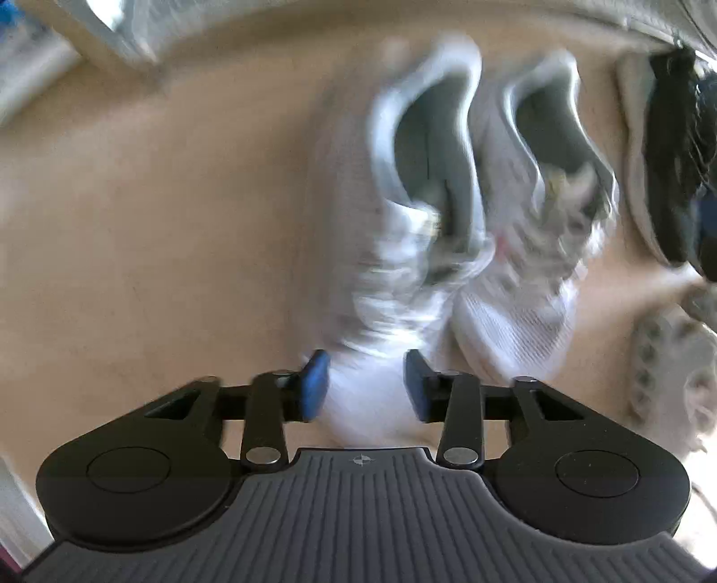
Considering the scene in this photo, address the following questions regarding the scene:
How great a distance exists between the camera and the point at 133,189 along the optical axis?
8.73 inches

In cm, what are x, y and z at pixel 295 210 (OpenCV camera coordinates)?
(-5.1, -5.0, 23.1)

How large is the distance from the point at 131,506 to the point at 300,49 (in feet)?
0.96

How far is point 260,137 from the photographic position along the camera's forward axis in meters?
0.23

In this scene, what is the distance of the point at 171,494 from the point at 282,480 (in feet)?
0.07

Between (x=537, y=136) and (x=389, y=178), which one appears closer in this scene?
(x=389, y=178)

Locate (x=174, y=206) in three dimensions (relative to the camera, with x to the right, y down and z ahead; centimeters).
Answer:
(-15.0, -5.8, 22.6)

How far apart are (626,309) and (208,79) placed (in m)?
0.43

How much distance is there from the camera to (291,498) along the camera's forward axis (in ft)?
0.16

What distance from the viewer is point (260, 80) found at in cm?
22.1

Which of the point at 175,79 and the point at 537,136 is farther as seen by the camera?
the point at 175,79

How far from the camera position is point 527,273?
0.20 m

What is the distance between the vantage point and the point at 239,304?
23.4 cm

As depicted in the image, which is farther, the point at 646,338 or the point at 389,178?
the point at 646,338

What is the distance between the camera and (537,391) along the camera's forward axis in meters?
0.09

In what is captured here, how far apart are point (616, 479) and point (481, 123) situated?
19.4cm

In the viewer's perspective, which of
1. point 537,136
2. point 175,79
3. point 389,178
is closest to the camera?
point 389,178

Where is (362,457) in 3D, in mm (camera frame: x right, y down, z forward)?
(-1, 36, 61)

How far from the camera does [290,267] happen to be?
0.23 metres

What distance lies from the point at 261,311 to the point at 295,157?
0.12 m

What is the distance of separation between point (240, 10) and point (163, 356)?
27.7cm

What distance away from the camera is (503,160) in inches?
6.87

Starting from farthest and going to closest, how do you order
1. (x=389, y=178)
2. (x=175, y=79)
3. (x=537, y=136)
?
(x=175, y=79), (x=537, y=136), (x=389, y=178)
